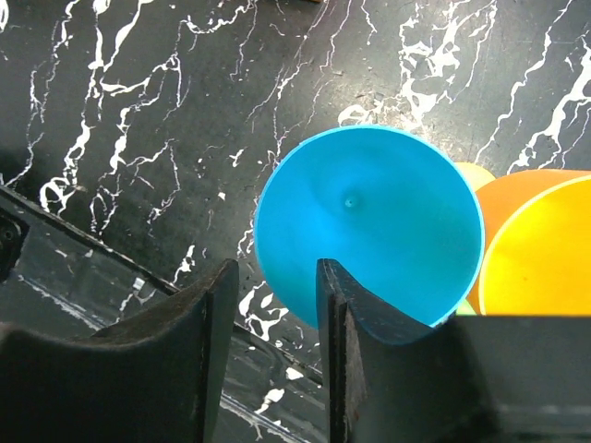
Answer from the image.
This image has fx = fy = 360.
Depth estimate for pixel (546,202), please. 17.1 cm
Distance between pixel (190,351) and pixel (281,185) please 8.3 cm
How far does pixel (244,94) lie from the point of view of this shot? 28.6 cm
